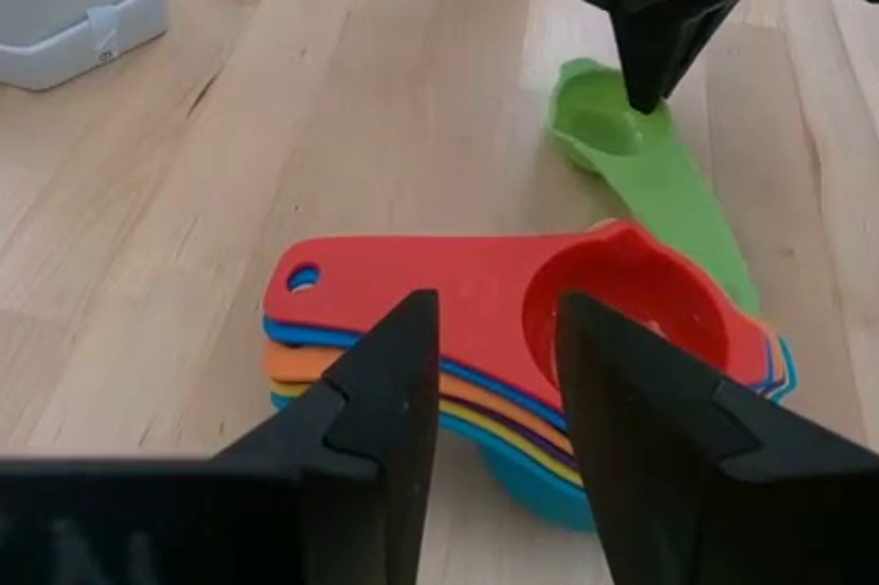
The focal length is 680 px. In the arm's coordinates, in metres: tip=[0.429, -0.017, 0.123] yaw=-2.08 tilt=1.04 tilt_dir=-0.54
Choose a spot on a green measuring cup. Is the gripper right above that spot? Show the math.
Green measuring cup: at (617, 143)
Where the gripper would land: (442, 543)
Error right in the image ≈ 0.074 m
Error up in the image ≈ 0.158 m
Image right, in the arm's axes = (cos(yaw), sin(yaw)) = (cos(-2.08), sin(-2.08)) = (-0.487, -0.873)
Image up, in the arm's axes = (-sin(yaw), cos(yaw)) = (0.873, -0.487)
Move = error right * image right + error up * image up = 0.074 * (-0.487, -0.873) + 0.158 * (0.873, -0.487) = (0.102, -0.142) m
Goal = tip + move = (0.429, -0.017) + (0.102, -0.142) = (0.531, -0.159) m
Length of the move = sqrt(0.102^2 + (-0.142)^2) = 0.175 m
Lined up (within 0.02 m)? 0.175 >= 0.02, so no
